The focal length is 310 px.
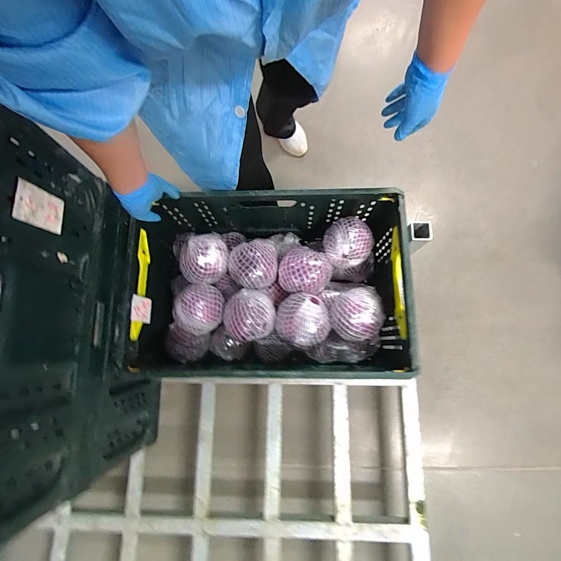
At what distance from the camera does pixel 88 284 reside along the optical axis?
22.77 inches

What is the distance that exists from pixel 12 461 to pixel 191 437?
0.657 metres

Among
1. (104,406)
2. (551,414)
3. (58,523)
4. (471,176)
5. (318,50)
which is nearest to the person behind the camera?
(318,50)

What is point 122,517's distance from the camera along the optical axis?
2.686 ft

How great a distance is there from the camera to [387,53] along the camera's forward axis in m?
1.267

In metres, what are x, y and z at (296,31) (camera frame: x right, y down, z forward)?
(0.016, -0.247, 0.305)

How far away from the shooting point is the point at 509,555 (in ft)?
3.033

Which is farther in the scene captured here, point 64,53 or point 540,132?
point 540,132

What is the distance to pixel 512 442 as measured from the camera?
38.66 inches

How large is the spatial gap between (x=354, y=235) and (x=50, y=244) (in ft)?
1.954

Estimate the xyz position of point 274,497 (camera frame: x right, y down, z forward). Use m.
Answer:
(-0.017, 0.578, 0.814)

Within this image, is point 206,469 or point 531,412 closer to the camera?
point 206,469

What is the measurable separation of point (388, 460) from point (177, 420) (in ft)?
2.248

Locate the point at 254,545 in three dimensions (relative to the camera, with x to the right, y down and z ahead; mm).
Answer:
(-83, 833, 965)

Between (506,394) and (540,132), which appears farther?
(540,132)

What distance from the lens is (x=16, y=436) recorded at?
16.60 inches

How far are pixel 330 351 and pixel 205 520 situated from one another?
1.824 ft

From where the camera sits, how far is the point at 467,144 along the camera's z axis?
1174mm

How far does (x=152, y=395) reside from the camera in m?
0.832

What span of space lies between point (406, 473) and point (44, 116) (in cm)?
101.4

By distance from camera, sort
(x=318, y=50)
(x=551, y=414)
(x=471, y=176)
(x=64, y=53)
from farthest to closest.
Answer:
(x=471, y=176), (x=551, y=414), (x=318, y=50), (x=64, y=53)

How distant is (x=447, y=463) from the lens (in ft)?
3.208

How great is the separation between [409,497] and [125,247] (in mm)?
937
